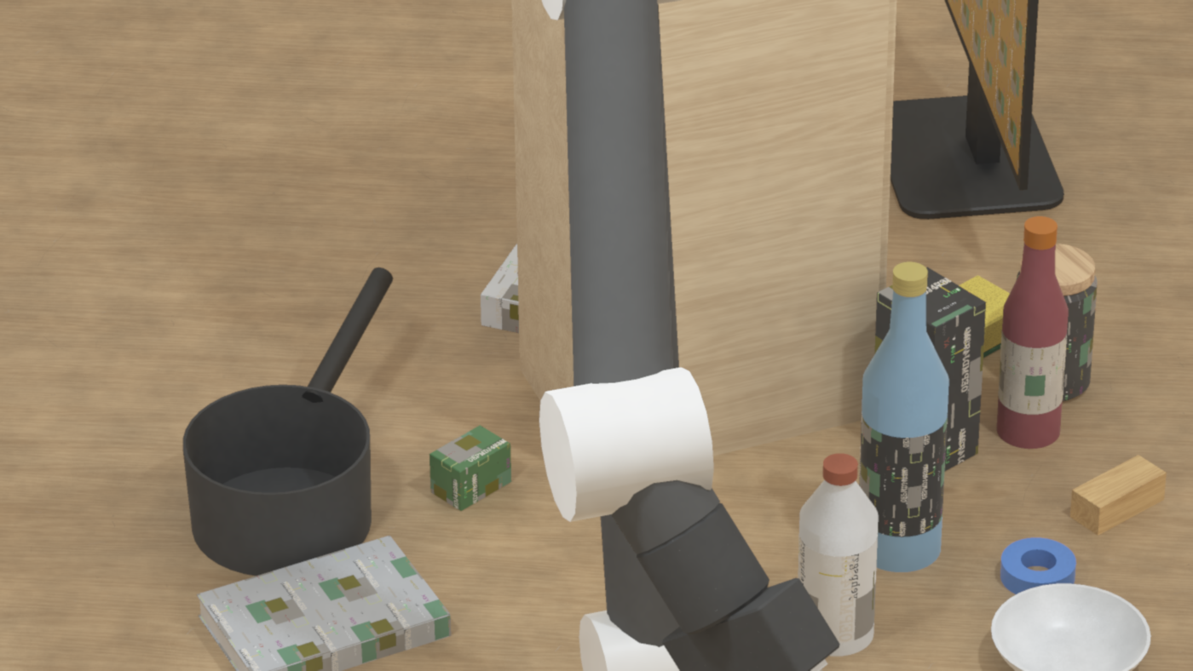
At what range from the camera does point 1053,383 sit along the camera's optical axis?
3939 millimetres

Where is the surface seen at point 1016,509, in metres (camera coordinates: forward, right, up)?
(3.897, 0.386, -0.160)

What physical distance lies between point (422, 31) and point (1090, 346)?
95.4 cm

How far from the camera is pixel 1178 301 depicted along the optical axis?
4.176 meters

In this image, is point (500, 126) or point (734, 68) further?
point (500, 126)

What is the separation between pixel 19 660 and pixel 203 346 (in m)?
0.498

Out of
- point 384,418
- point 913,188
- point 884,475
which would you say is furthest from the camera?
point 913,188

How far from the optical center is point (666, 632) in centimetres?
351.0

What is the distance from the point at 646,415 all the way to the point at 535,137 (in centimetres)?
92.7

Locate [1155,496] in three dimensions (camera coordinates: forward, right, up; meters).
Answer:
(3.895, 0.513, -0.148)

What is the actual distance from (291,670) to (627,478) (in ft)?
2.565

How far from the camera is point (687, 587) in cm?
300.1

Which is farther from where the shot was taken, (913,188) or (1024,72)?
(913,188)

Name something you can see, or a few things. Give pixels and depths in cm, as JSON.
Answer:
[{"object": "bottle", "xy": [905, 431], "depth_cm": 373.1}, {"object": "block", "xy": [1118, 495], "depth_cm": 386.0}]

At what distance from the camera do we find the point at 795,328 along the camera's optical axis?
3923 mm

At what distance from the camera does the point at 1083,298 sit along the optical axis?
397.0 centimetres

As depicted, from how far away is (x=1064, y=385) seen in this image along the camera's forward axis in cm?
401.8

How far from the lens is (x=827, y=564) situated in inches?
144.35
